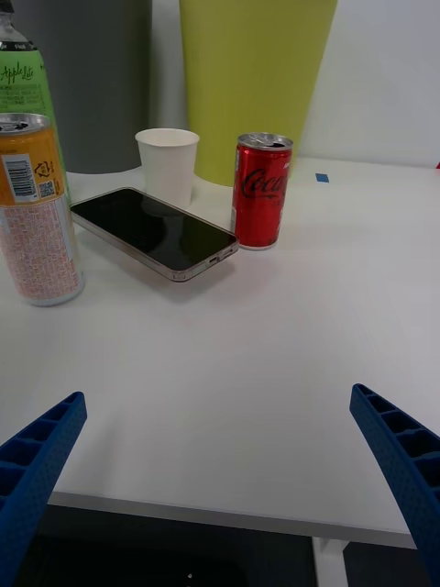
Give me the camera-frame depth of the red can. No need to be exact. 13in
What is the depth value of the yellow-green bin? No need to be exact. 16in
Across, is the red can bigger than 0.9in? yes
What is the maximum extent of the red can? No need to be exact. 4in
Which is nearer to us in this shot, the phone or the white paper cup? the phone
